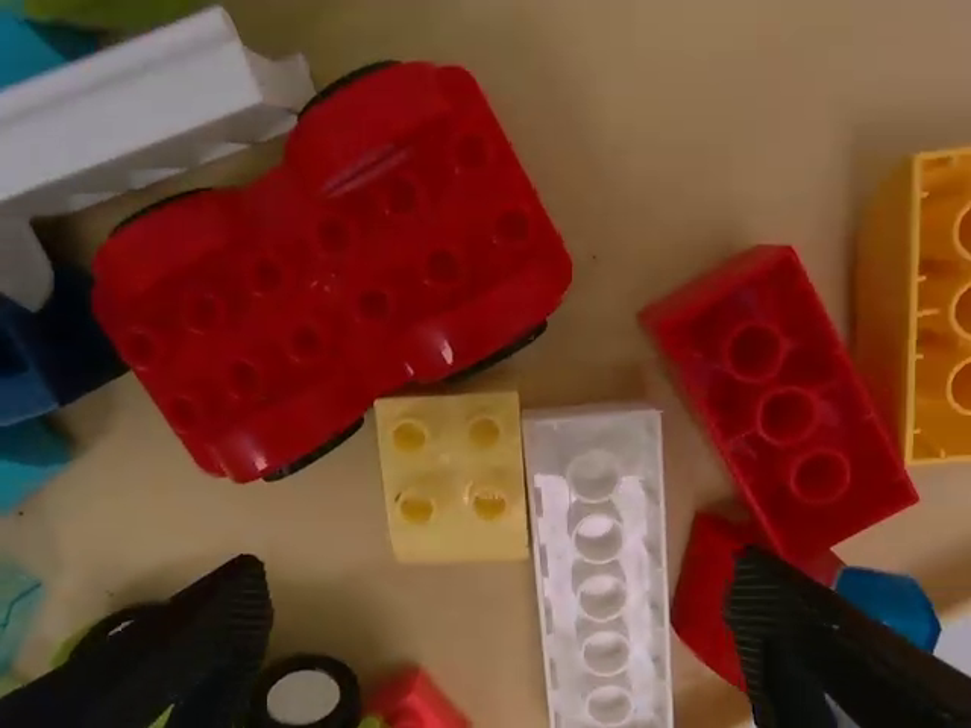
Input: How far off is the long white studded bar seen at (600, 561) from the squarish pale yellow block seen at (454, 478)?
Output: Around 4.1 centimetres, point to point.
Input: Am I right that the squarish pale yellow block seen at (454, 478) is wider than 1.5 centimetres? Answer yes or no.
Output: Yes
Input: Say the depth of the squarish pale yellow block seen at (454, 478).
Output: It's about 13.3 centimetres away.
